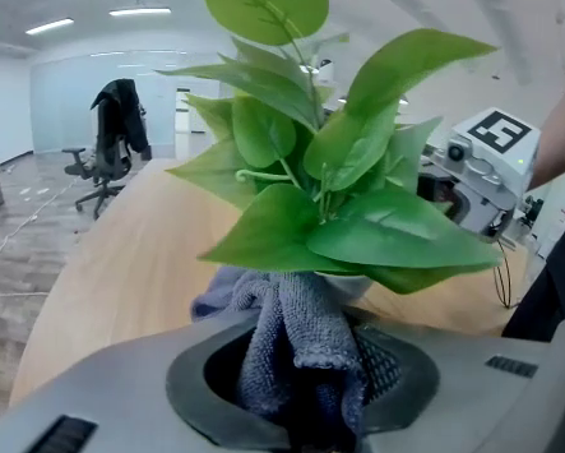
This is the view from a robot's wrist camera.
- Which one's further back, the point at (133,259) or the point at (166,103)?
- The point at (166,103).
- Depth check: which is nearer the camera, the point at (447,91) or the point at (160,202)?
- The point at (160,202).
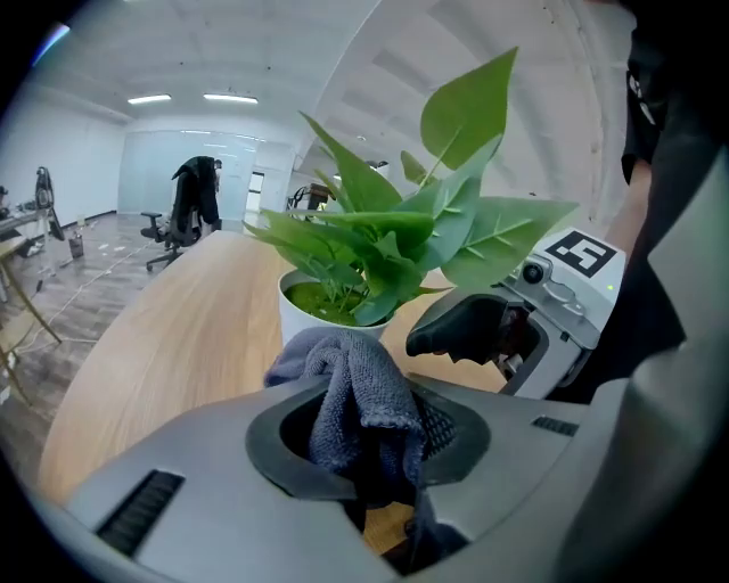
- Which one's further back, the point at (214,208) or the point at (408,147)?
- The point at (408,147).
- Depth check: which is nearer the camera, the point at (211,286) or the point at (248,169)?
- The point at (211,286).
